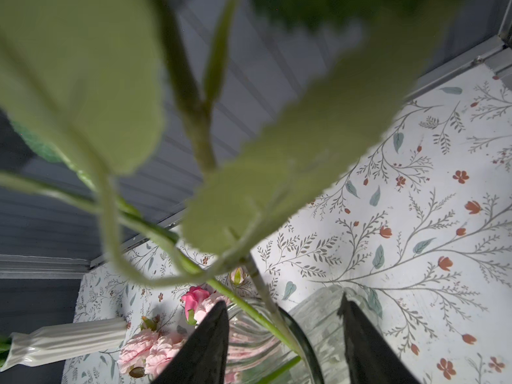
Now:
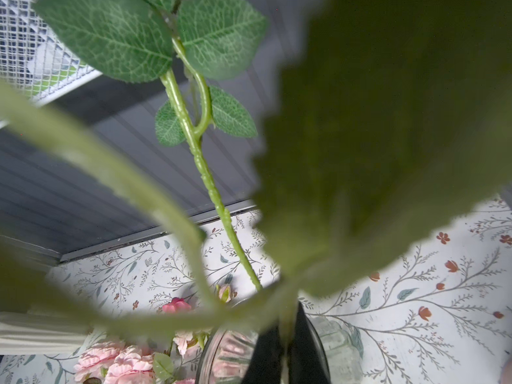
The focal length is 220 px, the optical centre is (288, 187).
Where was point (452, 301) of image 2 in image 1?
[476, 245]
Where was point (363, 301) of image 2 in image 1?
[376, 260]
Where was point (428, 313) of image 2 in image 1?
[449, 263]
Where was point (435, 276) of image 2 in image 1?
[454, 221]
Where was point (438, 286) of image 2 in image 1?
[458, 232]
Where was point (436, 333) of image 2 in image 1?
[460, 282]
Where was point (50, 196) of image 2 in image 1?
[51, 214]
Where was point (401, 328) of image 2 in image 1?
[420, 282]
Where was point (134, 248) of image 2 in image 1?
[148, 244]
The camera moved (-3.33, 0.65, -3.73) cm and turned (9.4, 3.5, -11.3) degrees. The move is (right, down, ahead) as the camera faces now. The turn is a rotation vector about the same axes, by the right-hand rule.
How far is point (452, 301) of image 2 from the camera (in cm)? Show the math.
Match in image 1: (476, 245)
Lens distortion: small, but non-square pixels can throw off triangulation
Estimated depth: about 29.6 cm
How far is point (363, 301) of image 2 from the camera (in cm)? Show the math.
Match in image 1: (376, 260)
Lens distortion: small, but non-square pixels can throw off triangulation
Estimated depth: about 33.2 cm
